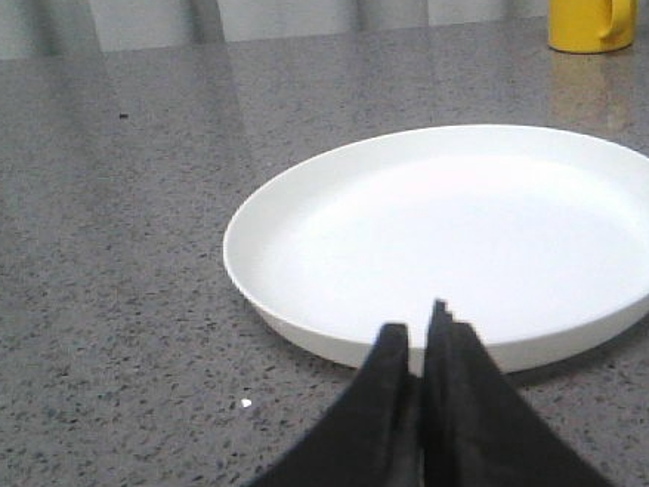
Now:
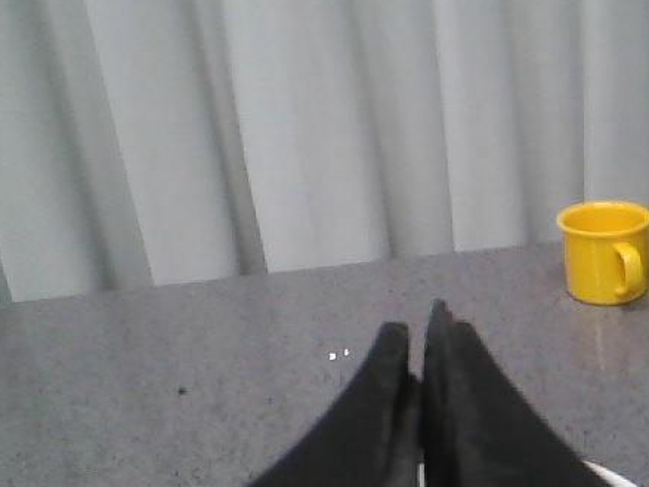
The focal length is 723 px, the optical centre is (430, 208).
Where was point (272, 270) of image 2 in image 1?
[231, 38]
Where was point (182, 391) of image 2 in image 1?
[125, 118]
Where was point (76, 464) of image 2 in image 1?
[4, 167]
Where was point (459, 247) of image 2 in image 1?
[433, 20]
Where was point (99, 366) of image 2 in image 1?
[37, 104]
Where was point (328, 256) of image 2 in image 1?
[292, 26]
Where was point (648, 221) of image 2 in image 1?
out of view
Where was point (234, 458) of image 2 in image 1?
[178, 160]
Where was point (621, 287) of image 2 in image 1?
[606, 29]
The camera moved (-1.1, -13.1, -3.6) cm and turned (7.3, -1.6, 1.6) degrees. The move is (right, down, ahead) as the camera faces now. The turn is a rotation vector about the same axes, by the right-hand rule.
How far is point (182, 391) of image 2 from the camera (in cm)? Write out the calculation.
Same point in image 1: (125, 118)
Lens distortion: small
With the camera's turn undone = (125, 118) rotated by (-7.3, 1.6, -1.6) degrees = (149, 219)
Shift in y = 219 - 391 = -172 px
Pixels from centre = 219 - 208 = 11 px
Depth = (focal length * move down - pixels from centre * move ahead) / shift = (723 * (-13.1) - 11 * (-3.6)) / (-172) = (-9471.3 - (-39.6)) / (-172) = -9431.7 / (-172) = 54.8 cm
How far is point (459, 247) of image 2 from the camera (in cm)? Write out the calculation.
Same point in image 1: (433, 20)
Lens distortion: small
With the camera's turn undone = (433, 20) rotated by (-7.3, 1.6, -1.6) degrees = (449, 115)
Shift in y = 115 - 247 = -132 px
Pixels from centre = 115 - 208 = -93 px
Depth = (focal length * move down - pixels from centre * move ahead) / shift = (723 * (-13.1) - (-93) * (-3.6)) / (-132) = (-9471.3 - 334.8) / (-132) = -9806.1 / (-132) = 74.3 cm
